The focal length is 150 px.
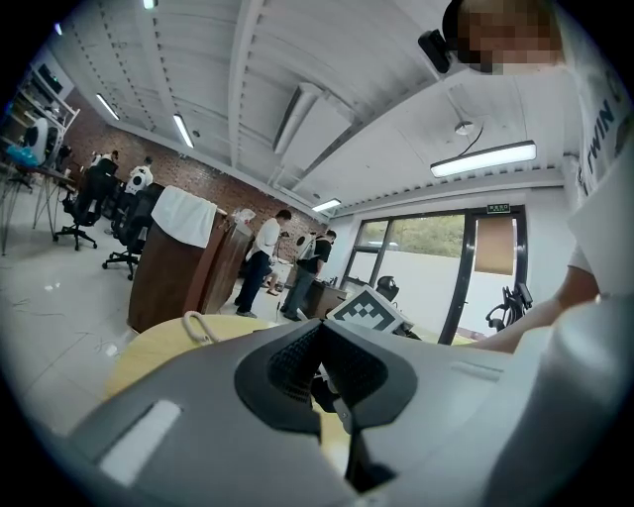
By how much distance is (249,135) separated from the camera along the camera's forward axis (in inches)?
93.84

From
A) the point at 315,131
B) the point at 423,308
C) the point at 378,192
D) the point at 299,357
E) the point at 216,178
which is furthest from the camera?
the point at 216,178

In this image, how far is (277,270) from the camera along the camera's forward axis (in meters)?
3.626

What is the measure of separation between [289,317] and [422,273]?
89.36 inches

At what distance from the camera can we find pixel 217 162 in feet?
10.819

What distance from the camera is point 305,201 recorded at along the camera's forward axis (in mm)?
4299

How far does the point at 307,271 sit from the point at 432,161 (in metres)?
2.434

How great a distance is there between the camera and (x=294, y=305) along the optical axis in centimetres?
218.1

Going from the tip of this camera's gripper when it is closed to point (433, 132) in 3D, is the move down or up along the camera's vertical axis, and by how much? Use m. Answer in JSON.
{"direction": "up", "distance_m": 1.428}

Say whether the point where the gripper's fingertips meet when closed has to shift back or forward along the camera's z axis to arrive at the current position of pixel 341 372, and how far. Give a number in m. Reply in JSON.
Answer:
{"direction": "back", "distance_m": 0.033}

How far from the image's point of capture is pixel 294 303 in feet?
7.160

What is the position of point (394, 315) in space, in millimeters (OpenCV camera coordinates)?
(82, 72, 140)

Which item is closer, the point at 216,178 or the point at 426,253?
the point at 426,253

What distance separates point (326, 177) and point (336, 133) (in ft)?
5.029

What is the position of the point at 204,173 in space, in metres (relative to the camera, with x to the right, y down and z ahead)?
(-3.027, -1.980, 3.184)

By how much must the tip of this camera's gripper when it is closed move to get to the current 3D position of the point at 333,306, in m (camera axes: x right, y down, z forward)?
(0.226, 0.831, 2.026)

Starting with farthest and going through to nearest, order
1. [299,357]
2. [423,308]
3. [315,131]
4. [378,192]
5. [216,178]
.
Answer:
[216,178], [378,192], [423,308], [315,131], [299,357]

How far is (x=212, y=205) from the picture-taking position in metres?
0.641

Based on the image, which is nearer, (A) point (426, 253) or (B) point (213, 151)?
(A) point (426, 253)

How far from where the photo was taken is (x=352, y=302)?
0.170 m

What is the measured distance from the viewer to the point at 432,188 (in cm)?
203.6

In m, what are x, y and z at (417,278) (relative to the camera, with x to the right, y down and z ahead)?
(1.684, 0.528, 2.217)

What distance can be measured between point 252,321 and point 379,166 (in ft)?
8.895

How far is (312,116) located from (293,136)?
581 millimetres

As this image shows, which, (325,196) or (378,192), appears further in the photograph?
(325,196)

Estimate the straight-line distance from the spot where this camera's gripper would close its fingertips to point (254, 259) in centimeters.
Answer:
191.7

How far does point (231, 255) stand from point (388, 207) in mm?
3008
